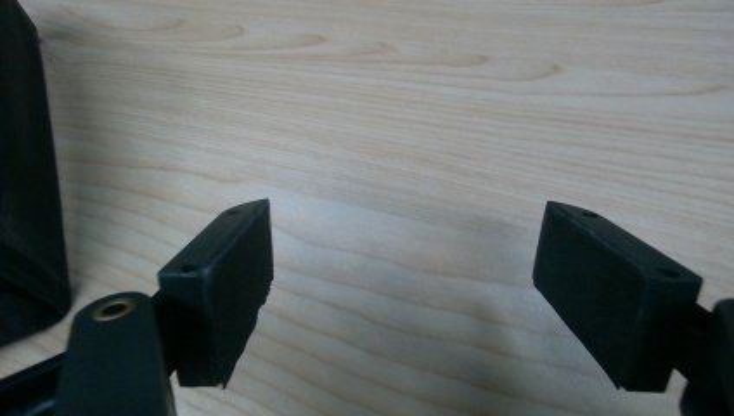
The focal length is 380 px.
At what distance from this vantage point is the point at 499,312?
4.77 inches

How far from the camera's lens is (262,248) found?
0.093m

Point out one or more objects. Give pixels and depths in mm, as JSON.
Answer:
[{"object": "pouch", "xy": [30, 174], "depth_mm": 145}]

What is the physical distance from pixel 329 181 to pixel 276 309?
54 mm

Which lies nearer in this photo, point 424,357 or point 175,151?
point 424,357

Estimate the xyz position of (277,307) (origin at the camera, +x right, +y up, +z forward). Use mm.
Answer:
(-30, -34, 129)

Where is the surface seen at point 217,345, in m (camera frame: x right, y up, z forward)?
(-0.028, -0.026, 0.069)

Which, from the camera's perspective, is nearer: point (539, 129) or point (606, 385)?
point (606, 385)

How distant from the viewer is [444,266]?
0.429ft

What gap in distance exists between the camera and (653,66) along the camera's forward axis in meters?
0.168

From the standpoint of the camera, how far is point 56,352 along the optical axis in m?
0.128

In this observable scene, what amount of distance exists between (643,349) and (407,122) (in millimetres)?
121

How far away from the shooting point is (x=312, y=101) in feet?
0.582

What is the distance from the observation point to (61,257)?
0.143 meters

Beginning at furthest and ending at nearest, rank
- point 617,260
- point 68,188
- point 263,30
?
1. point 263,30
2. point 68,188
3. point 617,260

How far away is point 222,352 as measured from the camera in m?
0.071

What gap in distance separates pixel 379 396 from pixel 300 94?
5.31 inches

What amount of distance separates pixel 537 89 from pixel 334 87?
0.093 m
